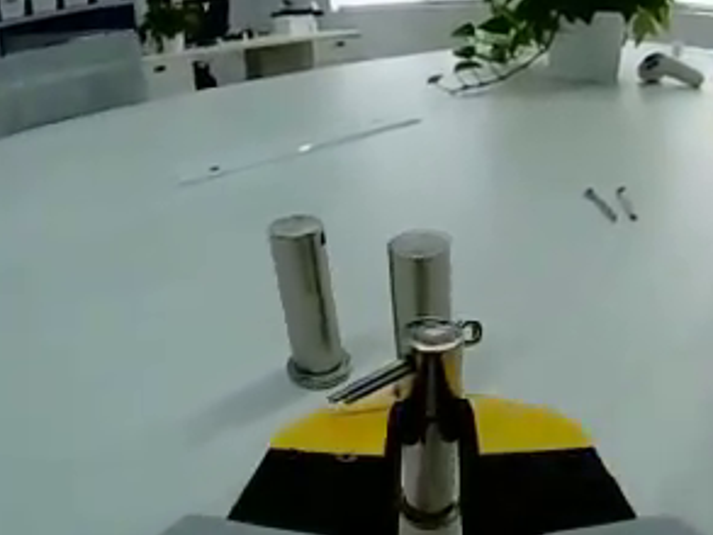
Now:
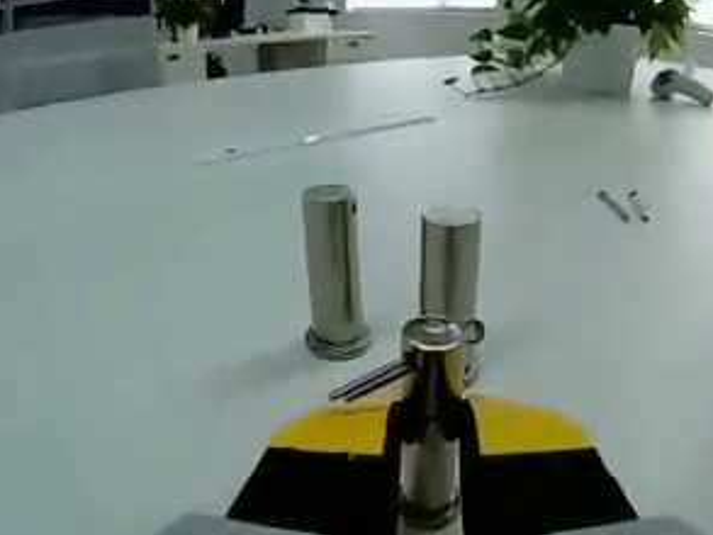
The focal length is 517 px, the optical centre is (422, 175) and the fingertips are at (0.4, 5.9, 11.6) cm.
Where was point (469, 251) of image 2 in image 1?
[439, 280]
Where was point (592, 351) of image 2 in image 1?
[580, 362]
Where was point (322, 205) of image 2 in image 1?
[289, 240]
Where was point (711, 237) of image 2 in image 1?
[701, 226]
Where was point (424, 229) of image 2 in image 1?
[392, 263]
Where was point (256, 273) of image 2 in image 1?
[239, 299]
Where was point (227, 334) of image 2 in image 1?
[210, 366]
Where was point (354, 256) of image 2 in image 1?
[327, 286]
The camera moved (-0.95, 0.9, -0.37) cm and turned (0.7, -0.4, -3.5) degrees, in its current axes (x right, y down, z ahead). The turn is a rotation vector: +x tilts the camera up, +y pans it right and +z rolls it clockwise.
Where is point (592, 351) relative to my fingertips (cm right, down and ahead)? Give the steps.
Same point in image 1: (580, 362)
Lens distortion: significant, but it mostly cancels in the depth
Corrected for the turn = (580, 362) rotated by (-0.7, 0.4, 3.5) degrees = (573, 379)
Disparity in y = 379 - 351 = 28 px
Pixels from centre = 379 - 175 = 204 px
Depth = (focal length * move down - pixels from centre * move ahead) / disparity = (517 * 0.9 - 204 * (-0.37)) / 28 = (465.3 - (-75.48)) / 28 = 540.78 / 28 = 19.3 cm
Right of the camera ~ 6.9 cm
Down from the camera ~ 7.1 cm
Offset = (right, down, depth) - fingertips = (6.9, 7.1, 19.3) - (0.4, 5.9, 11.6) = (6.5, 1.2, 7.7) cm
If I closed now, would that point be between the fingertips? no
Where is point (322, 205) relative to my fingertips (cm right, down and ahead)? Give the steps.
Same point in image 1: (289, 240)
Lens distortion: small
Corrected for the turn = (289, 240) rotated by (-0.7, 0.4, 3.5) degrees = (289, 238)
Disparity in x = 289 - 322 = -33 px
Pixels from centre = 289 - 422 = -133 px
Depth = (focal length * move right - pixels from centre * move ahead) / disparity = (517 * (-0.95) - (-133) * (-0.37)) / (-33) = (-491.15 - 49.21) / (-33) = -540.36 / (-33) = 16.4 cm
Right of the camera = (x - centre x) * depth / focal length = (322 - 422) * 16.4 / 517 = -3.2 cm
Down from the camera = (y - centre y) * depth / focal length = (205 - 175) * 16.4 / 517 = 1.0 cm
Offset = (right, down, depth) - fingertips = (-3.2, 1.0, 16.4) - (0.4, 5.9, 11.6) = (-3.6, -4.9, 4.8) cm
If I closed now, would that point be between the fingertips? no
